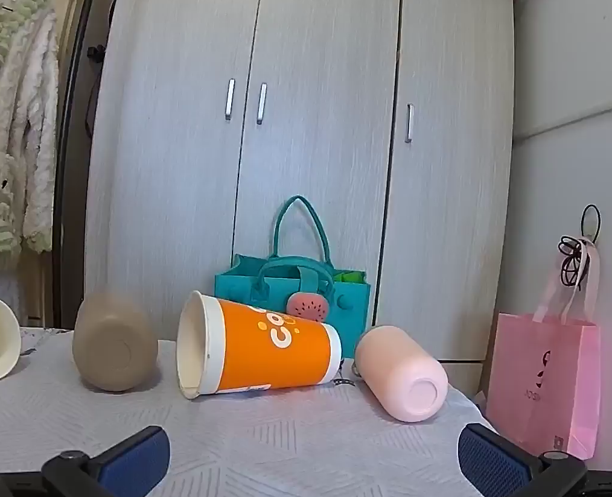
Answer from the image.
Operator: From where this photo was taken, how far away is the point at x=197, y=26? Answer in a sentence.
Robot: It's roughly 95.3 centimetres from the lens.
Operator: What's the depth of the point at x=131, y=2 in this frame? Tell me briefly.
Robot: Around 91.8 centimetres.
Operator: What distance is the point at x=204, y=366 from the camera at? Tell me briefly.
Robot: About 32.2 centimetres.
